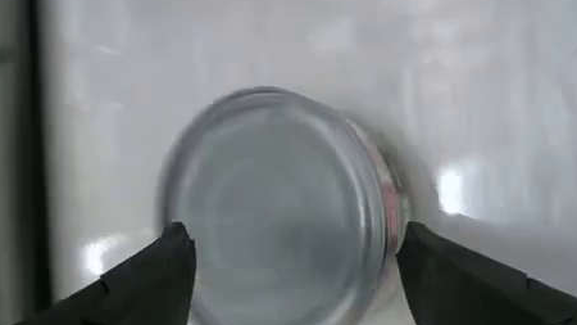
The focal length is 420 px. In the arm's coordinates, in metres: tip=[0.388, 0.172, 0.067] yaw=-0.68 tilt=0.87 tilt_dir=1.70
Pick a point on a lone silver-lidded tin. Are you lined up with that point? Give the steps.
Lone silver-lidded tin: at (280, 235)
Where the gripper would land if lowered vertically: (317, 248)
Offset right in the picture ≈ -0.012 m
Offset up in the picture ≈ 0.003 m
Picture right, in the arm's axes = (cos(yaw), sin(yaw)) = (cos(-0.68), sin(-0.68)) = (0.778, -0.629)
Picture up, in the arm's axes = (-sin(yaw), cos(yaw)) = (0.629, 0.778)
Move = offset right × picture right + offset up × picture up = -0.012 × (0.778, -0.629) + 0.003 × (0.629, 0.778) = (-0.007, 0.010) m
Target = tip + move = (0.388, 0.172) + (-0.007, 0.010) = (0.381, 0.182) m
Distance to move = √((-0.007)² + 0.010²) = 0.012 m
Lined up (within 0.02 m)? 0.012 < 0.02, so yes
